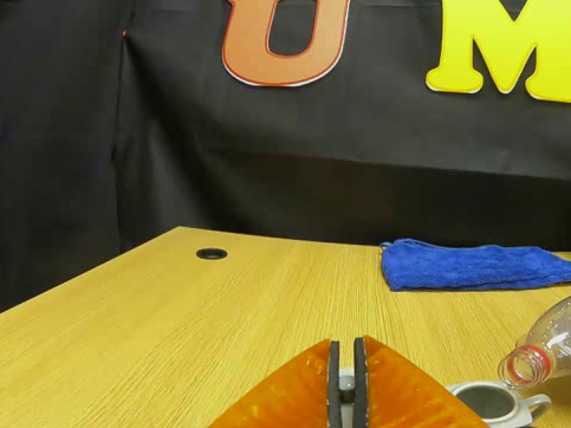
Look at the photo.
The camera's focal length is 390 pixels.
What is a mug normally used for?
A mug is normally used for drinking hot drinks such as coffee or tea.
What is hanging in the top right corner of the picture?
A yellow letter M
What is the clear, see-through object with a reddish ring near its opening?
It is a clear plastic bottle lying on its side.
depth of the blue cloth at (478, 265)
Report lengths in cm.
48.8 cm
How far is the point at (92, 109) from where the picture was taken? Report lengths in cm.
71.3 cm
